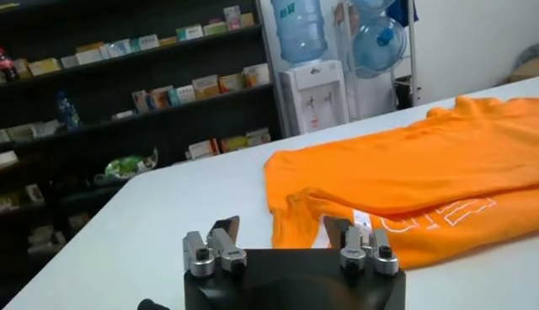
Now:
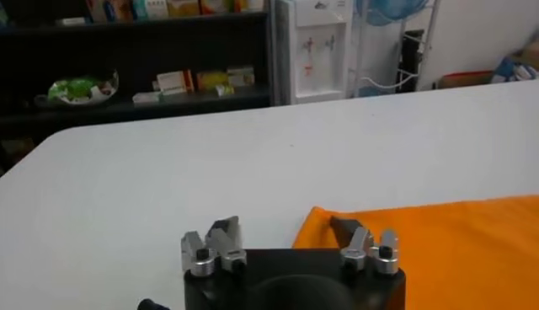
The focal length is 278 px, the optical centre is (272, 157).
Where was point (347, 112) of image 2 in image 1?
[326, 136]
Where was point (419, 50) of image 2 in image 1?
[411, 92]
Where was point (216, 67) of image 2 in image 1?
[237, 134]
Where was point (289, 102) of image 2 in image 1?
hidden
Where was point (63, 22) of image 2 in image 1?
[117, 116]
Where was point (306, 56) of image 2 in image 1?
[310, 112]
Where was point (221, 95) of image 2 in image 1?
hidden
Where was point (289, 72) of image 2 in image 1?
[298, 127]
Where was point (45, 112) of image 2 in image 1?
[101, 188]
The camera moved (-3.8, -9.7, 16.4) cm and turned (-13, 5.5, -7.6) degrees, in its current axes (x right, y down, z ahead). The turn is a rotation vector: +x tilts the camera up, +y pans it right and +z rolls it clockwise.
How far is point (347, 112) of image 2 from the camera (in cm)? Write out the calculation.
Match in image 1: (326, 136)
Lens distortion: small
Without the rotation = (326, 136) rotated by (13, -5.5, 7.6) degrees = (307, 77)
Shift in x = 307 - 347 = -40 px
Pixels from centre = 307 - 272 = 35 px
Depth = (focal length × move right - pixels from centre × move ahead) / shift = (278 × (-3.8) - 35 × 16.4) / (-40) = (-1056.4 - 574) / (-40) = -1630.4 / (-40) = 40.8 cm
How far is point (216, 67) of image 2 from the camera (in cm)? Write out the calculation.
Match in image 1: (237, 134)
Lens distortion: small
Without the rotation = (237, 134) rotated by (13, -5.5, 7.6) degrees = (215, 61)
Shift in y = 61 - 67 = -6 px, too small to triangulate
Estimated depth ≈ 157.7 cm
